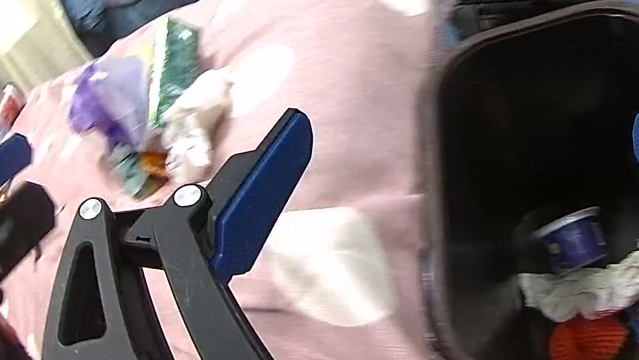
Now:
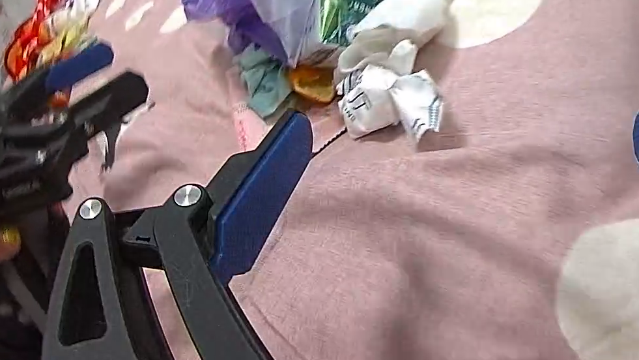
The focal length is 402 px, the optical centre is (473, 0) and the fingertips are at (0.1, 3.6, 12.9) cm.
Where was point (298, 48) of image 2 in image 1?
[142, 138]
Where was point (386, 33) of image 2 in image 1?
[184, 114]
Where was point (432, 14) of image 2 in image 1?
[214, 96]
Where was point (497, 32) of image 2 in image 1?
[259, 100]
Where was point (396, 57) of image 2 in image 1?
[189, 128]
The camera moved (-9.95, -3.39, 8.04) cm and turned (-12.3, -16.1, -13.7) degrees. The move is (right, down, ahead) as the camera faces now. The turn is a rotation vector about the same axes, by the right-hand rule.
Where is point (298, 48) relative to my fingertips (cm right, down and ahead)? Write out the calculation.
Same point in image 1: (142, 138)
Lens distortion: too large to triangulate
Estimated depth ≈ 22.4 cm
Right of the camera ≈ -10.5 cm
Down from the camera ≈ 2.9 cm
Offset = (right, down, depth) − fingertips = (-10.5, 2.9, 22.4) − (0.1, 3.6, 12.9) = (-10.6, -0.7, 9.5) cm
Between the fingers? no
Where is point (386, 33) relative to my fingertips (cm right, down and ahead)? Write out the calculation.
Same point in image 1: (184, 114)
Lens distortion: too large to triangulate
Estimated depth ≈ 19.9 cm
Right of the camera = (x − centre x) × depth ÷ focal length = (386 − 473) × 19.9 ÷ 402 = -4.3 cm
Down from the camera = (y − centre y) × depth ÷ focal length = (33 − 0) × 19.9 ÷ 402 = 1.6 cm
Offset = (right, down, depth) − fingertips = (-4.3, 1.6, 19.9) − (0.1, 3.6, 12.9) = (-4.4, -2.0, 7.0) cm
Between the fingers? no
